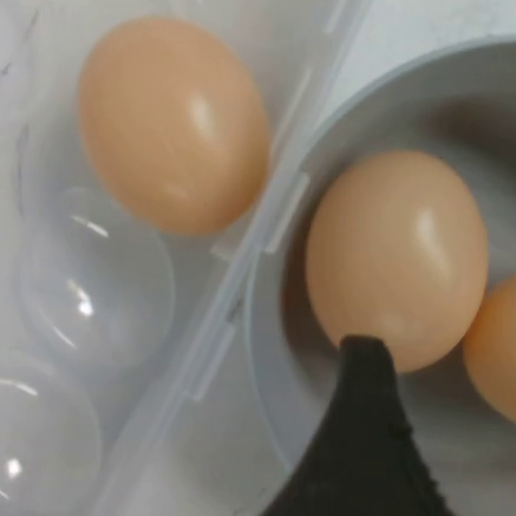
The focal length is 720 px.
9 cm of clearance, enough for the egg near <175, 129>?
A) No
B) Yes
B
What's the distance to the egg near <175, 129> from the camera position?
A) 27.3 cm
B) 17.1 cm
B
